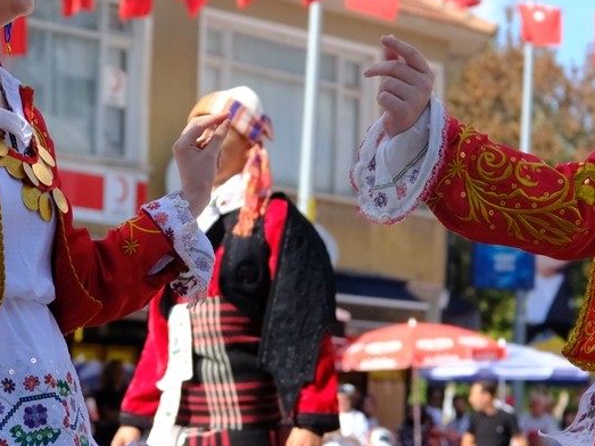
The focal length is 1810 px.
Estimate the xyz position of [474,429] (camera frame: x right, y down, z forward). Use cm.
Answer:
(180, 210, 1834)

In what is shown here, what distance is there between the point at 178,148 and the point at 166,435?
8.06ft

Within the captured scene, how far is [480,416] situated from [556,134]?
24511 mm

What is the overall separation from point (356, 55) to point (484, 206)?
930 inches

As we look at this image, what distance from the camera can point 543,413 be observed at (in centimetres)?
2440

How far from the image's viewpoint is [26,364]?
11.8 ft

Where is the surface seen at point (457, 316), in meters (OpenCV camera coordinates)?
(2.60, 1.53, 29.33)

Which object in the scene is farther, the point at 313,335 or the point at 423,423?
the point at 423,423

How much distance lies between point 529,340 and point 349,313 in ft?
26.2

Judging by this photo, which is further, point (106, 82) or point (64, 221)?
point (106, 82)

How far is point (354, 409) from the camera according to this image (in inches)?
796

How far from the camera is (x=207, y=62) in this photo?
81.1 feet

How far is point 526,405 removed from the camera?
3973 centimetres

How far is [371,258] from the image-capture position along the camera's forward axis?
1064 inches

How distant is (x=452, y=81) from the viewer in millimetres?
28034

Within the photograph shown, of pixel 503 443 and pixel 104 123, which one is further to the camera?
pixel 104 123

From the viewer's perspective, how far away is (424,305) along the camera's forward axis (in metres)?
27.5

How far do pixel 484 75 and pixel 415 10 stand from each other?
14703 millimetres

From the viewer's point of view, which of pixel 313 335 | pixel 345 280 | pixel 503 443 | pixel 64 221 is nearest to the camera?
pixel 64 221

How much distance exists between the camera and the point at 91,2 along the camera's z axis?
63.4 ft

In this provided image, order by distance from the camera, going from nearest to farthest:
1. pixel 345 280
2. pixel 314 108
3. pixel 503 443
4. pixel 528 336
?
pixel 503 443, pixel 314 108, pixel 345 280, pixel 528 336

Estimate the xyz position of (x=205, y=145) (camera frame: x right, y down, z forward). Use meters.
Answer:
(-0.21, -0.18, 4.14)

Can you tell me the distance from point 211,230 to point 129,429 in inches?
30.5
